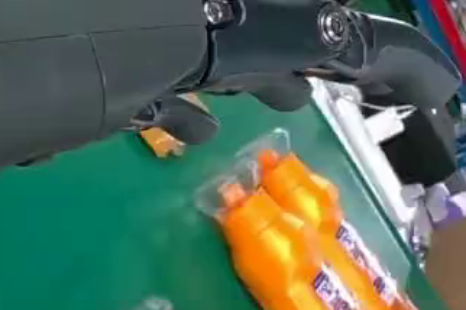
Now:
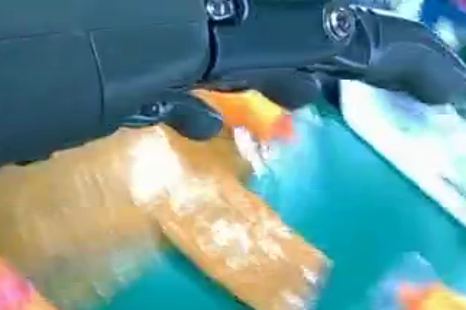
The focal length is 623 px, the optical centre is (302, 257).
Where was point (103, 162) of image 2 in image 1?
out of view
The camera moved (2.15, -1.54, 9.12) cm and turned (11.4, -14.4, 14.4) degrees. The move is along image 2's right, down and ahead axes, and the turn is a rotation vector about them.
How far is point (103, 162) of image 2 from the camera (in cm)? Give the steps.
Same point in image 1: out of view, so can't triangulate
Depth by eye ~ 45.8 cm
